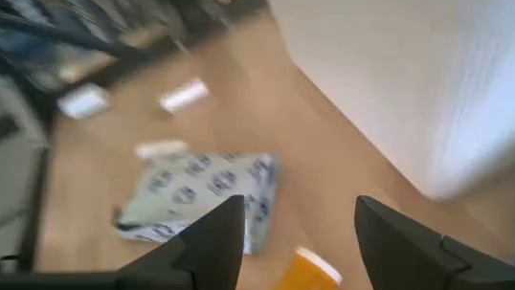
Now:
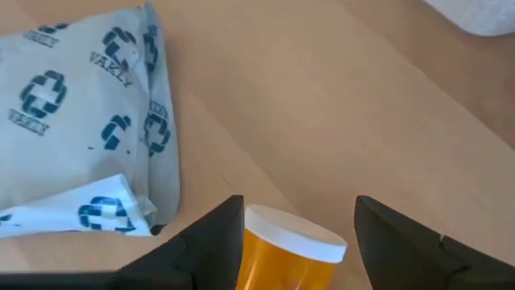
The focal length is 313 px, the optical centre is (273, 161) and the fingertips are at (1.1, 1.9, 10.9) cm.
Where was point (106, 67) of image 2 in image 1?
[253, 176]
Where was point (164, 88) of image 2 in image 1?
[271, 193]
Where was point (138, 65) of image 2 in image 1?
[264, 178]
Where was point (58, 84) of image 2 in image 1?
[232, 178]
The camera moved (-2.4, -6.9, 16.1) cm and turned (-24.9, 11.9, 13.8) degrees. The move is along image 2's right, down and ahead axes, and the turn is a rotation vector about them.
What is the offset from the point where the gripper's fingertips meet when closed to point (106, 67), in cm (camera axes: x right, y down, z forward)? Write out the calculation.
Match in image 1: (253, 176)
Lens distortion: small
Corrected for the turn = (253, 176) rotated by (24.9, -11.9, -13.8) degrees = (168, 46)
Shift in x = 168 - 106 = 62 px
Pixels from centre = 168 - 273 = -105 px
Depth = (focal length * move right - pixels from centre * move ahead) / shift = (313 * (-2.4) - (-105) * 16.1) / 62 = (-751.2 - (-1690.5)) / 62 = 939.3 / 62 = 15.1 cm
Right of the camera = (x - centre x) * depth / focal length = (106 - 273) * 15.1 / 313 = -8.1 cm
Down from the camera = (y - centre y) * depth / focal length = (67 - 161) * 15.1 / 313 = -4.5 cm
From the fingertips = (right, down, depth) - fingertips = (-8.1, -4.5, 15.1) - (1.1, 1.9, 10.9) = (-9.2, -6.4, 4.2) cm
Between the fingers? no
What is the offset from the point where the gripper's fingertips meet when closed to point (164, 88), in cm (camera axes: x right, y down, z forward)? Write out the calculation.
Match in image 1: (271, 193)
Lens distortion: small
Corrected for the turn = (271, 193) rotated by (24.9, -11.9, -13.8) degrees = (194, 61)
Shift in x = 194 - 164 = 30 px
Pixels from centre = 194 - 273 = -79 px
Depth = (focal length * move right - pixels from centre * move ahead) / shift = (313 * (-2.4) - (-79) * 16.1) / 30 = (-751.2 - (-1271.9)) / 30 = 520.7 / 30 = 17.4 cm
Right of the camera = (x - centre x) * depth / focal length = (164 - 273) * 17.4 / 313 = -6.1 cm
Down from the camera = (y - centre y) * depth / focal length = (88 - 161) * 17.4 / 313 = -4.1 cm
From the fingertips = (right, down, depth) - fingertips = (-6.1, -4.1, 17.4) - (1.1, 1.9, 10.9) = (-7.2, -6.0, 6.5) cm
Between the fingers? no
